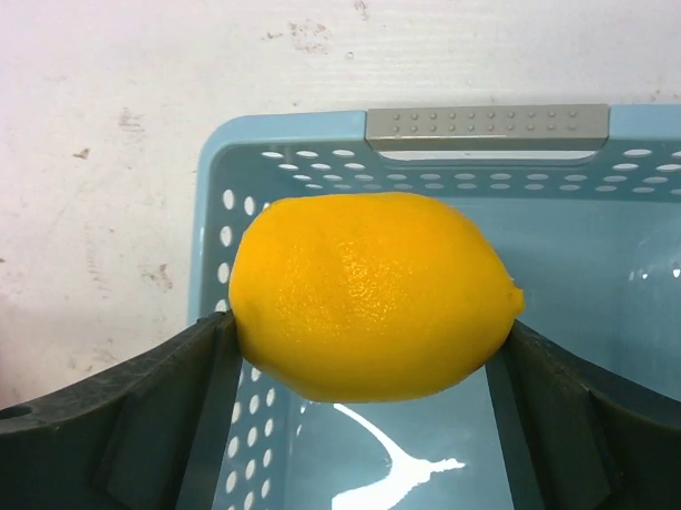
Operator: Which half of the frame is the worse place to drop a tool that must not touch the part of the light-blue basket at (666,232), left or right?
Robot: right
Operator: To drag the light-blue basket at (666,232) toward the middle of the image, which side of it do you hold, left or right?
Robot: left
